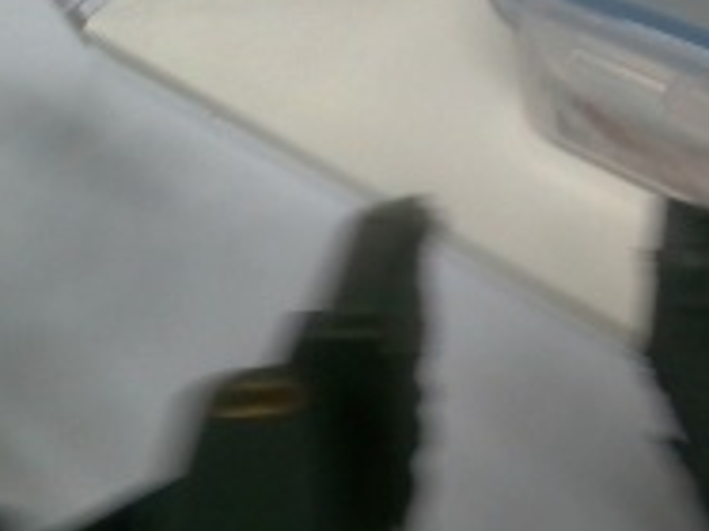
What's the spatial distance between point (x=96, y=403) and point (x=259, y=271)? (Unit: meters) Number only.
0.047
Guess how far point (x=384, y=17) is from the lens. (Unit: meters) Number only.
0.225
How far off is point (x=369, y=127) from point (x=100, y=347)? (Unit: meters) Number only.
0.083
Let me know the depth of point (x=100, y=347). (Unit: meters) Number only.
0.205
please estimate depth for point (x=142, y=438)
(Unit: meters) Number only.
0.188
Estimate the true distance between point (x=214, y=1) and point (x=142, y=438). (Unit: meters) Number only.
0.130
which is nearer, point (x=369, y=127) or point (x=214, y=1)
point (x=369, y=127)
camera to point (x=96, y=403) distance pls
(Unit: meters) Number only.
0.196
